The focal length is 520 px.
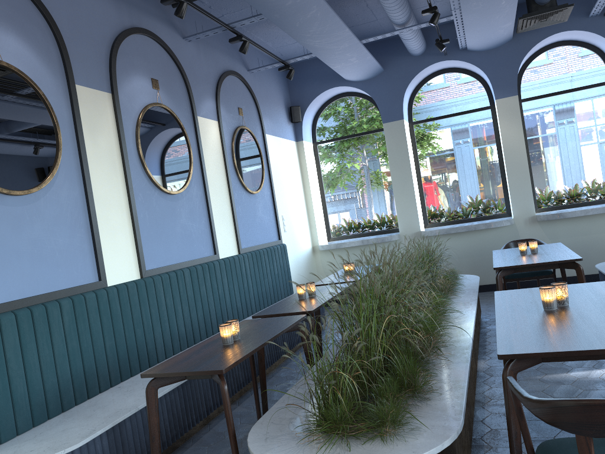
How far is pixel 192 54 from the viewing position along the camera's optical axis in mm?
5628

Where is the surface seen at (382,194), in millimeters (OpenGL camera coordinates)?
(1297, 522, -8488)

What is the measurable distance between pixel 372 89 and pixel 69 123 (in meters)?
5.14

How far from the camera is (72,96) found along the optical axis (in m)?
3.83

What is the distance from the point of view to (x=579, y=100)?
7.46 metres

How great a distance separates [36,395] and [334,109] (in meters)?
6.62

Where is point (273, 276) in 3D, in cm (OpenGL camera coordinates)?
(-37, -62, -659)

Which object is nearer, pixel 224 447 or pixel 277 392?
pixel 224 447

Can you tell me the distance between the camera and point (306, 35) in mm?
5649

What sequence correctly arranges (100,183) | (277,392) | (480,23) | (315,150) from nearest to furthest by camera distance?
(100,183)
(277,392)
(480,23)
(315,150)

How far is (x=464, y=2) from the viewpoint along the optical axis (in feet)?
18.1

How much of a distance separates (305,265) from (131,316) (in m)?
4.17

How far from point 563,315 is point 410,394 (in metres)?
0.85

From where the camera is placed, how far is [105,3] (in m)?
4.37

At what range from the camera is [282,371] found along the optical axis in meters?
5.08

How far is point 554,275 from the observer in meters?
5.78

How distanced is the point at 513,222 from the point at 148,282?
5.20 metres

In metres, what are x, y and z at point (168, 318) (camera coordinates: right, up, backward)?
(-1.14, -0.77, -4.45)

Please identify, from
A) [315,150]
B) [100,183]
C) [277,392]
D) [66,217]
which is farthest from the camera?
[315,150]

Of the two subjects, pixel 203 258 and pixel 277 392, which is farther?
pixel 203 258

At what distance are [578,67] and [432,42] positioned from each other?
6.82 feet

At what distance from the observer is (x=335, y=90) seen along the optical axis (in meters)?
8.33

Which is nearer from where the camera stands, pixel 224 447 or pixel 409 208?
pixel 224 447
